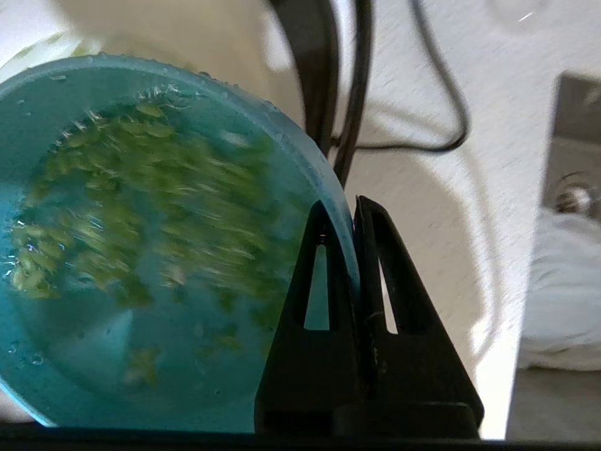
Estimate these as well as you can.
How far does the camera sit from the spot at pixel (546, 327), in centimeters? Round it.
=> ~69 cm.
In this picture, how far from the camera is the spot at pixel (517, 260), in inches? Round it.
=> ~17 in.
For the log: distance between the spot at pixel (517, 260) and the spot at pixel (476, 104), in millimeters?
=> ~172 mm.
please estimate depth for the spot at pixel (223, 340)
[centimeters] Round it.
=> ~16 cm.
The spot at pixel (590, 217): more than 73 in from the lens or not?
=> No.
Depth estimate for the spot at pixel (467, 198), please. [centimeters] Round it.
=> ~42 cm.
